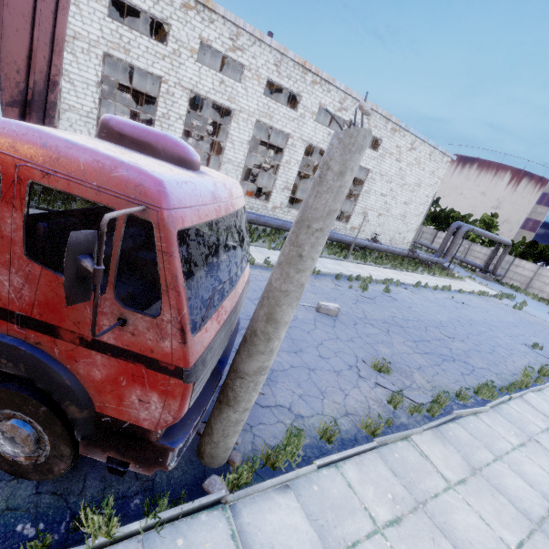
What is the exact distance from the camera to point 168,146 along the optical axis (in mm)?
3076

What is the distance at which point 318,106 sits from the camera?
21565mm

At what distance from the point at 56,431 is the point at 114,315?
1670 millimetres

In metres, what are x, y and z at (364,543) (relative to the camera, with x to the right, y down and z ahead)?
(1.19, 3.56, 3.79)

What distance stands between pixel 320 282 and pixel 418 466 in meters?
9.21

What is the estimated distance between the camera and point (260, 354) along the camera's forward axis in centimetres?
360

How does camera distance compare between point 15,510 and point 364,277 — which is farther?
point 364,277

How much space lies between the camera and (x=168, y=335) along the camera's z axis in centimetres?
239

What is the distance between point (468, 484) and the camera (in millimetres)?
5274

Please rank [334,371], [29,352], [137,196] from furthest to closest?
1. [334,371]
2. [29,352]
3. [137,196]

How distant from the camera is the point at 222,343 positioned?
3.41 m

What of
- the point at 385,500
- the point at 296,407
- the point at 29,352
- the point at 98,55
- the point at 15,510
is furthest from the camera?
the point at 98,55

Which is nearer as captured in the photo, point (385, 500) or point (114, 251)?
point (114, 251)

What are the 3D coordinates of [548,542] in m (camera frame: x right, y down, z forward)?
(4.46, 4.36, 4.69)

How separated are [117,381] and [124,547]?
1.98 metres

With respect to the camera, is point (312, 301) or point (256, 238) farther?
point (256, 238)

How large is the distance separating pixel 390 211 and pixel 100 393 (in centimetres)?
3130

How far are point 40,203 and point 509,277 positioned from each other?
165 ft

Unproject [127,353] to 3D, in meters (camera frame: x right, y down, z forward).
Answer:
(-1.27, 0.68, 2.48)

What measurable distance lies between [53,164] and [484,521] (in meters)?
7.40

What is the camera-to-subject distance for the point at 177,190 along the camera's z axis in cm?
233

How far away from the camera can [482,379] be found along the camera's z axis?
9.62 metres

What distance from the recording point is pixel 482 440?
21.7 ft
